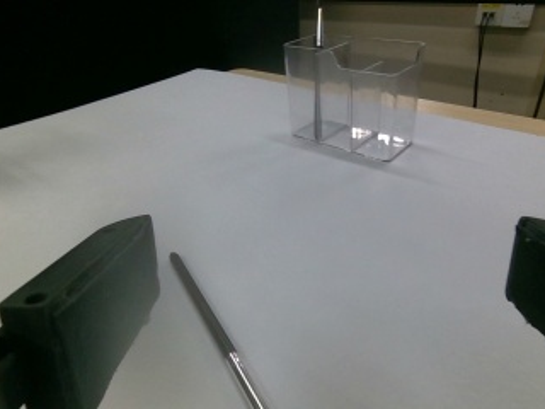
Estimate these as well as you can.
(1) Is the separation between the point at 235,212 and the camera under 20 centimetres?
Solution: no
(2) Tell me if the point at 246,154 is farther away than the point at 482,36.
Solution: no
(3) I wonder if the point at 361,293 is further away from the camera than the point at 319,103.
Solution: no
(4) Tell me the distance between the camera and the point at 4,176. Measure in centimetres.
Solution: 41.3 centimetres
